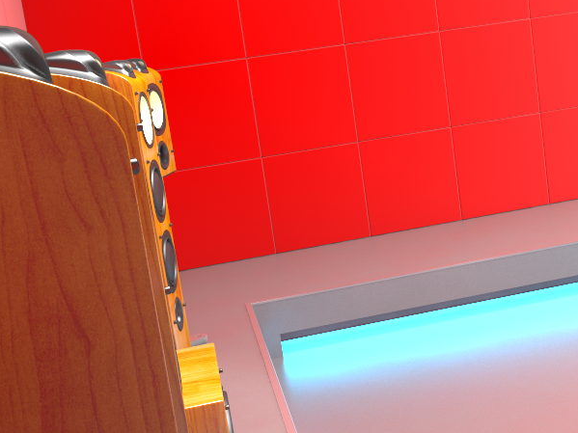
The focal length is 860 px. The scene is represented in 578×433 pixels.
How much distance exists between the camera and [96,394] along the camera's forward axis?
0.47 metres

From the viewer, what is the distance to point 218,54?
4173mm

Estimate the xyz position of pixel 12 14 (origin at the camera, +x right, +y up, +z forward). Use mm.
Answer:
(-1186, 866, 3696)

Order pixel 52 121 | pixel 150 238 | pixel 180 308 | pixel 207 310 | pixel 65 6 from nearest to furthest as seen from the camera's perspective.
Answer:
pixel 52 121, pixel 150 238, pixel 180 308, pixel 207 310, pixel 65 6

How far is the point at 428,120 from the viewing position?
14.4 feet

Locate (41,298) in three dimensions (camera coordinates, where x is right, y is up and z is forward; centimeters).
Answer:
(-13, -4, 45)

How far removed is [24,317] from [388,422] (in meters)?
2.56

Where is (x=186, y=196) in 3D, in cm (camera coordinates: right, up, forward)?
(-50, 10, 427)

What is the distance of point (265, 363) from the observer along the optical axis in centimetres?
289

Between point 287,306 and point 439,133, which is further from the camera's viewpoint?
point 439,133

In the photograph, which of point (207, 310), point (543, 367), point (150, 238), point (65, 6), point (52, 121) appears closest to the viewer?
point (52, 121)

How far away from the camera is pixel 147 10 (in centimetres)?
409

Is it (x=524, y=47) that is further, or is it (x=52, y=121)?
(x=524, y=47)

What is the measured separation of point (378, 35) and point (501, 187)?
1047 millimetres

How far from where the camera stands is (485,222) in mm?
4372

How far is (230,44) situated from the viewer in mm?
4176

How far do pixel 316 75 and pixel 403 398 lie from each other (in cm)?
183

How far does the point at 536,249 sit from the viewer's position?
3.73 metres

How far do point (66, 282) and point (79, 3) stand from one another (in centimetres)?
384

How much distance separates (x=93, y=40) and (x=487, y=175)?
2.11m

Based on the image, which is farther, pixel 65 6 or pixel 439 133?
pixel 439 133

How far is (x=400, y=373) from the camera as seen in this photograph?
10.7 feet

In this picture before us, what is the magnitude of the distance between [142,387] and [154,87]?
2.58 metres
